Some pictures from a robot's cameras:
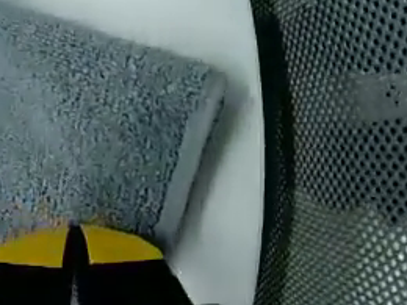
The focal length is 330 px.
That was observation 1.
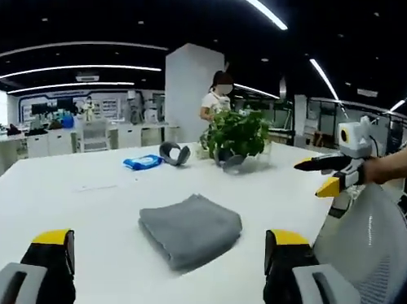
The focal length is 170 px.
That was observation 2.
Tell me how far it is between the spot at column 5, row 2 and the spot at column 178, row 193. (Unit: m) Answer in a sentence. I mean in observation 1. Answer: The spot at column 5, row 2 and the spot at column 178, row 193 are 0.116 meters apart.
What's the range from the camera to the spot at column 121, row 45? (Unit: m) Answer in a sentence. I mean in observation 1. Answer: The camera depth at the spot at column 121, row 45 is 0.116 meters.
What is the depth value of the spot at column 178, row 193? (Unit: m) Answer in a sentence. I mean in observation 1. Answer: The spot at column 178, row 193 is at a depth of 0.116 meters.
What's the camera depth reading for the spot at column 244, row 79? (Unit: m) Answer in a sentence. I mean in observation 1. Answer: The camera is separated from the spot at column 244, row 79 by 0.121 meters.
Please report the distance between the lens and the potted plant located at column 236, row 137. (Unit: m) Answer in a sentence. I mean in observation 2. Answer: The camera is separated from the potted plant located at column 236, row 137 by 0.843 meters.
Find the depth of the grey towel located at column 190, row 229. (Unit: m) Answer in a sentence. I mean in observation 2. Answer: The distance from the camera to the grey towel located at column 190, row 229 is 0.315 meters.
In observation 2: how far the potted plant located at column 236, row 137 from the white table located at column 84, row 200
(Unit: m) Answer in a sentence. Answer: The white table located at column 84, row 200 lies at a distance from the potted plant located at column 236, row 137 of about 0.707 meters.
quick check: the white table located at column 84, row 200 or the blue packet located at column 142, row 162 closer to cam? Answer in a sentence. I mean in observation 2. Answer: Between the white table located at column 84, row 200 and the blue packet located at column 142, row 162, the one more in the foreground is the white table.
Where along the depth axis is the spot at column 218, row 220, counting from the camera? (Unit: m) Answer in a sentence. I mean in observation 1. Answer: The z-distance from the camera to the spot at column 218, row 220 is 0.124 meters.
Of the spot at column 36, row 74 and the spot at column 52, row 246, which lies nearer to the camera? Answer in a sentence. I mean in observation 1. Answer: Measured from the camera, the closer of the spot at column 36, row 74 and the spot at column 52, row 246 is the spot at column 52, row 246.
